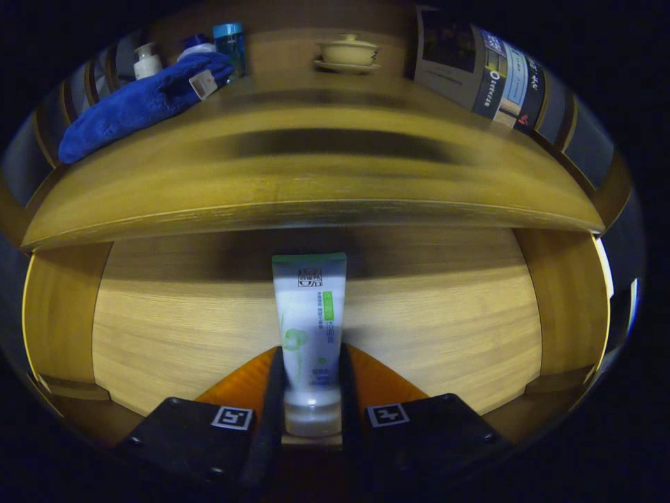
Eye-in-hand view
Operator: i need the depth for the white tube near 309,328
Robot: 4.7 inches
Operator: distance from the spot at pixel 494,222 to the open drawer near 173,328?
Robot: 9.6 inches
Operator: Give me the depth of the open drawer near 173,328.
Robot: 6.1 inches
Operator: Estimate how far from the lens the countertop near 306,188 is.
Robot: 2.9 inches
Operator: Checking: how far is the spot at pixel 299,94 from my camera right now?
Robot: 5.2 inches
